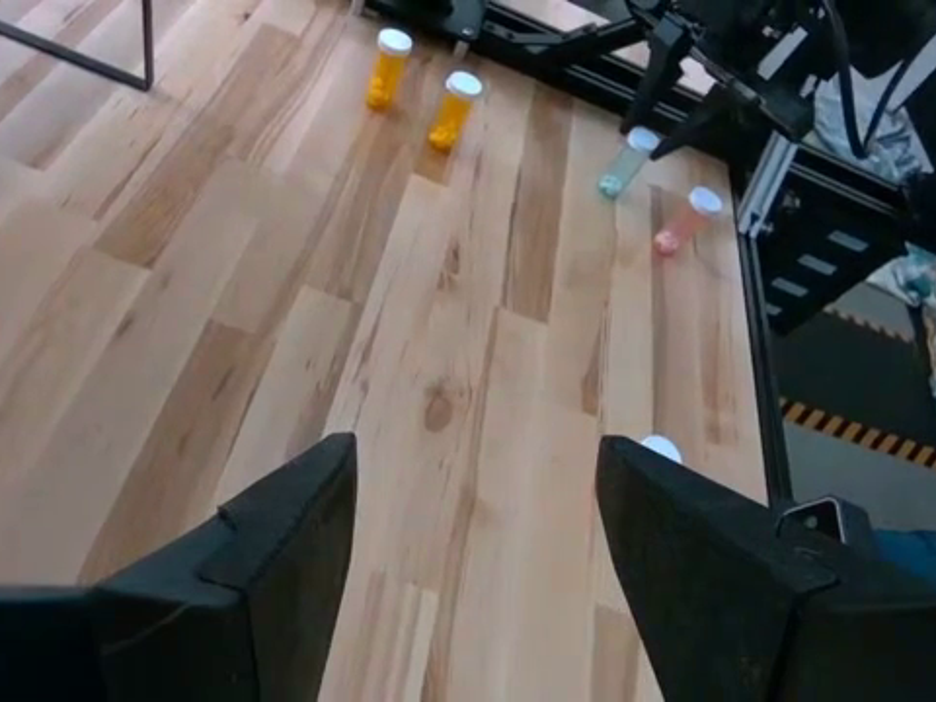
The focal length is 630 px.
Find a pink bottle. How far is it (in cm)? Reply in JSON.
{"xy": [702, 211], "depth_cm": 51.8}
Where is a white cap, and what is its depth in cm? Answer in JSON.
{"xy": [394, 39], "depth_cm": 49.8}
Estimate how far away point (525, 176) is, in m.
0.556
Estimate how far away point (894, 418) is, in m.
1.875
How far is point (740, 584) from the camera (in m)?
0.068
